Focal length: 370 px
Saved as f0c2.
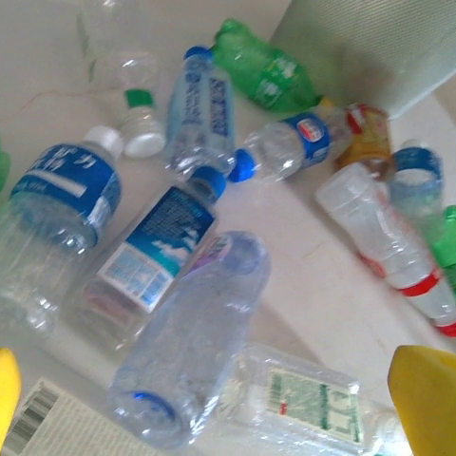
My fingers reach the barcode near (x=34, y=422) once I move 7.7 cm left, 8.2 cm down and 4.4 cm forward.
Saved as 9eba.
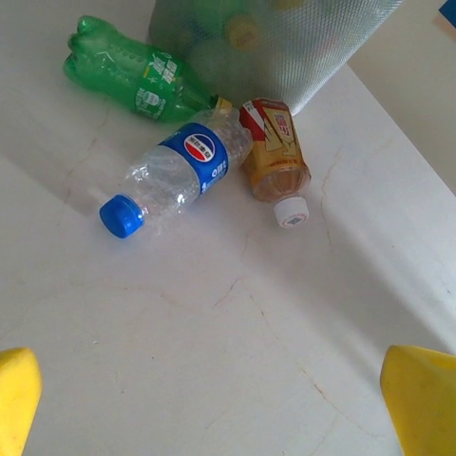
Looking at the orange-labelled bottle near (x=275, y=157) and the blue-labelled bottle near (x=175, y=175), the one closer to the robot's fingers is the blue-labelled bottle.
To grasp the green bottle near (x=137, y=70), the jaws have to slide left.
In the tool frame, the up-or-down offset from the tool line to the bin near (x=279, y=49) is 7.2 cm up.
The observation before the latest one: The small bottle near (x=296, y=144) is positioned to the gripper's right.
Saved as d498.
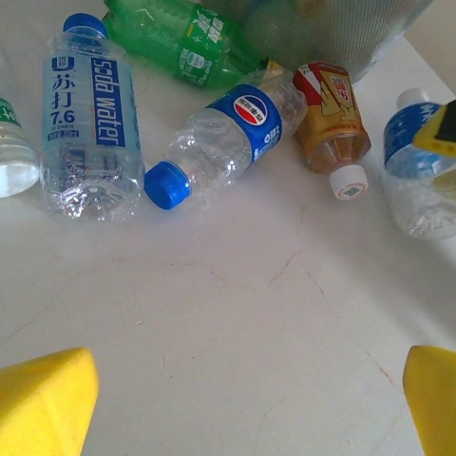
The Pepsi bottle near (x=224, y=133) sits 26.1 cm from the camera.
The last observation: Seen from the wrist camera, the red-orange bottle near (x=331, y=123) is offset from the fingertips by 7.2 cm right.
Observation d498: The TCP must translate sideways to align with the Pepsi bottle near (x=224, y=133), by 1.6 cm left.
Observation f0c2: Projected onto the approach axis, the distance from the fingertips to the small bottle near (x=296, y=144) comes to 29.1 cm.
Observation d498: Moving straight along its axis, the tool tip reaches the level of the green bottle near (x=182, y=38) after 27.1 cm.
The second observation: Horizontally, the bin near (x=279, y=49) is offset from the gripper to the right.
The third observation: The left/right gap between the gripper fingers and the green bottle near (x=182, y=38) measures 5.4 cm left.
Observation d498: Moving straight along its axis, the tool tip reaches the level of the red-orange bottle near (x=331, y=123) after 25.9 cm.
